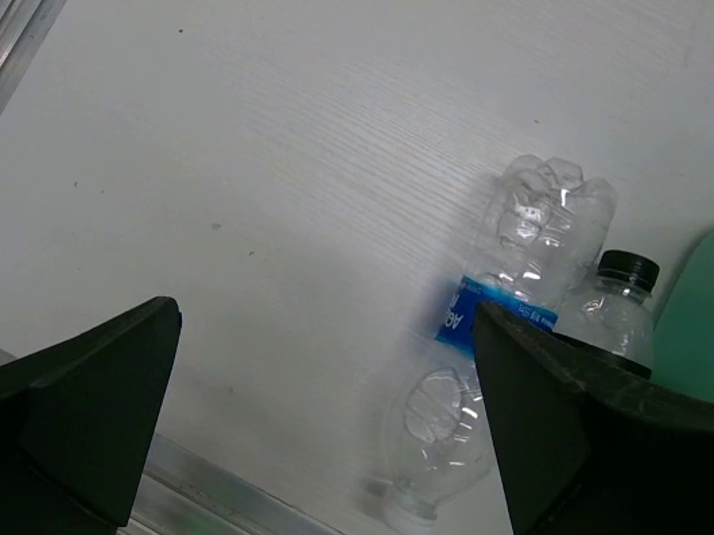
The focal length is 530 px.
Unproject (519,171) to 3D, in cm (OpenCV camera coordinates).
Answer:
(9.9, -5.9, 32.5)

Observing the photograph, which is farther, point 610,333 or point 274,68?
point 274,68

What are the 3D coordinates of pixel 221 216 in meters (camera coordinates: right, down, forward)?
(-0.086, -0.033, 0.333)

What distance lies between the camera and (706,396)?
27.2cm

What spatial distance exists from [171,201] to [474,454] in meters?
0.25

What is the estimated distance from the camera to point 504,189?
1.126 feet

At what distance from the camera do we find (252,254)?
1.099ft

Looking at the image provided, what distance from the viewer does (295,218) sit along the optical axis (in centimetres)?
33.6

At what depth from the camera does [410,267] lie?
34.1 centimetres

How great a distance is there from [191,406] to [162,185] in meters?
0.14

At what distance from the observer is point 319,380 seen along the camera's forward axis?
338 millimetres

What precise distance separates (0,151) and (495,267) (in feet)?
1.06

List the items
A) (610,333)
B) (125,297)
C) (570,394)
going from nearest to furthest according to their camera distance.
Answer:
(570,394)
(610,333)
(125,297)

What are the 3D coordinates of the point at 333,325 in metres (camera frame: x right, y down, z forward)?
(-0.015, 0.037, 0.338)

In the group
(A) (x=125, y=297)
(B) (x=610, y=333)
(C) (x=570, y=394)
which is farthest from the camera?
(A) (x=125, y=297)

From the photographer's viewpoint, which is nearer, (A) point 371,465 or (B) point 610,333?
(B) point 610,333

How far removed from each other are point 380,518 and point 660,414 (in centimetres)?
30.6

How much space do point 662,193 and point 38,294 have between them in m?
0.41

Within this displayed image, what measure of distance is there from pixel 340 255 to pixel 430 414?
0.381 feet

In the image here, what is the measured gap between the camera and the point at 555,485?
0.09 m

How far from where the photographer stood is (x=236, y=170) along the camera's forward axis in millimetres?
334

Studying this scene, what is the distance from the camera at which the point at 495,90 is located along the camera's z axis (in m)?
0.34
